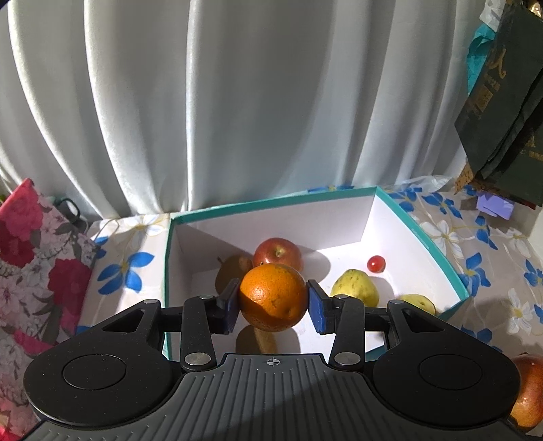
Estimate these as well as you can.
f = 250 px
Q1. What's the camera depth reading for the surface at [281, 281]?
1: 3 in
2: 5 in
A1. 2

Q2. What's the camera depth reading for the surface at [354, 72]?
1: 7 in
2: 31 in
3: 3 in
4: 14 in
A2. 4

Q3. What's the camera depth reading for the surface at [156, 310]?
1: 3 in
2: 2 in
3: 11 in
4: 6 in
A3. 1

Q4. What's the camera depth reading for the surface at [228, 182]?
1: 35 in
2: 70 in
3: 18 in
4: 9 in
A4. 3

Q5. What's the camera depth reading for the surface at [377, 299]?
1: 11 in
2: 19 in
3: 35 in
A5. 1

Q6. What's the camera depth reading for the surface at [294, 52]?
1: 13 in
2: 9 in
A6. 1

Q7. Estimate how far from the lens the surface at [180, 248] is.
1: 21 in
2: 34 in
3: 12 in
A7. 3

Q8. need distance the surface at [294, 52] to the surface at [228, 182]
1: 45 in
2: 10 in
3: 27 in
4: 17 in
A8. 2

